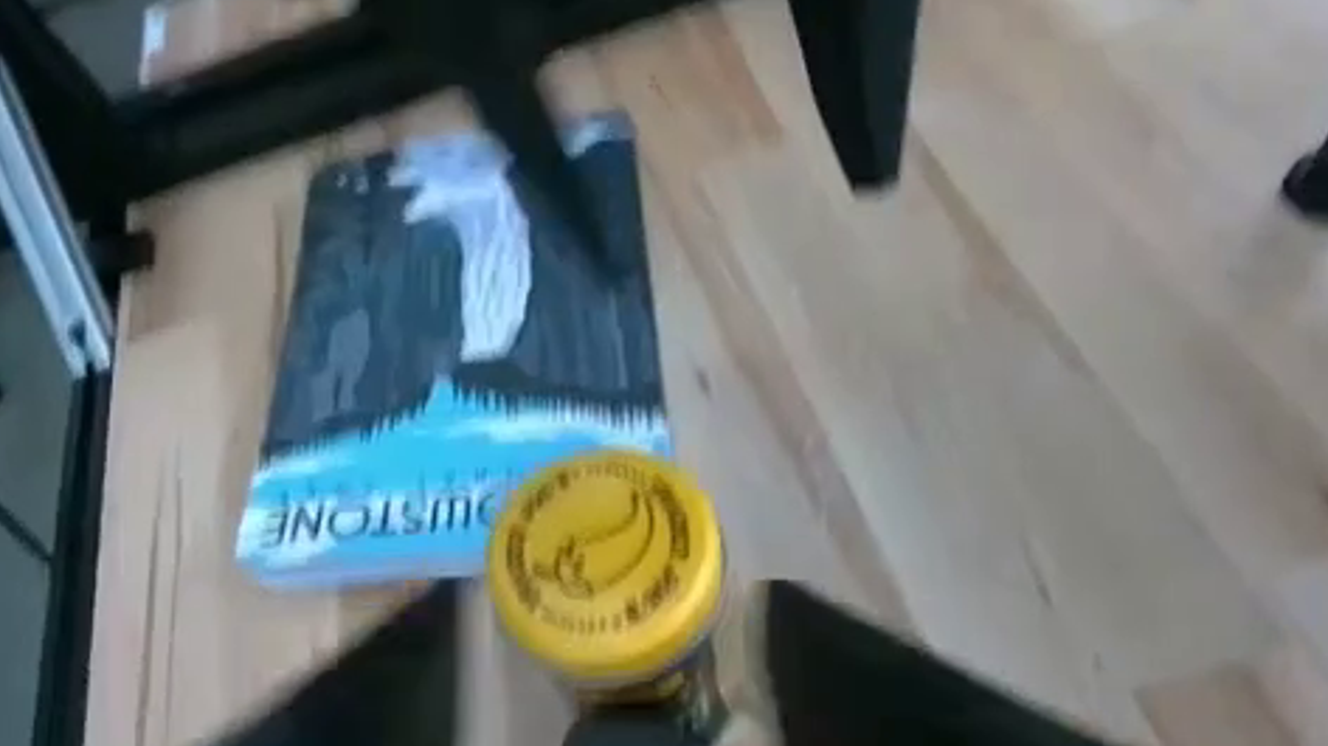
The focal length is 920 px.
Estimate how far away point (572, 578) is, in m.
0.182
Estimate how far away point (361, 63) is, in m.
0.468
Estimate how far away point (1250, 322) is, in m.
0.293
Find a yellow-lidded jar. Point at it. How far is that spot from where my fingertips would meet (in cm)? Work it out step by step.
Where the fingertips would meet: at (624, 616), depth: about 10.9 cm
Yellow-lidded jar: at (609, 541), depth: about 18.4 cm
Ahead = object depth - fingertip depth = 18.4 - 10.9 = 7.5 cm
Right of the fingertips: about 0.4 cm
Down from the fingertips: about -0.2 cm
Straight-line distance = sqrt(ahead^2 + right^2 + down^2) = sqrt(7.5^2 + 0.4^2 + (-0.2)^2) = 7.5 cm
